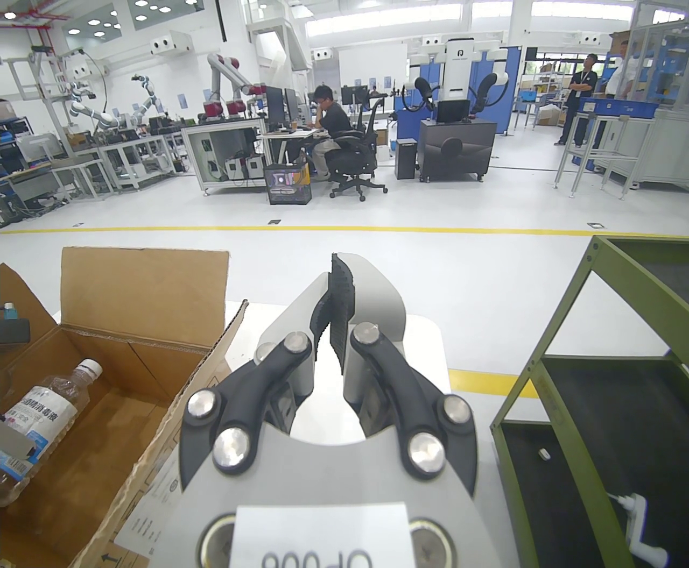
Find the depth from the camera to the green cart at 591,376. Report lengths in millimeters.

558 millimeters

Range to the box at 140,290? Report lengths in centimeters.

33.3 centimeters

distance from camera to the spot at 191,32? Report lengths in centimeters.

465.3 centimeters

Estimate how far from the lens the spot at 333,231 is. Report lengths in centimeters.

229.7 centimeters

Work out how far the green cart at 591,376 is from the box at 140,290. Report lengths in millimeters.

920 millimeters

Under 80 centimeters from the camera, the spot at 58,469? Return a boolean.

true

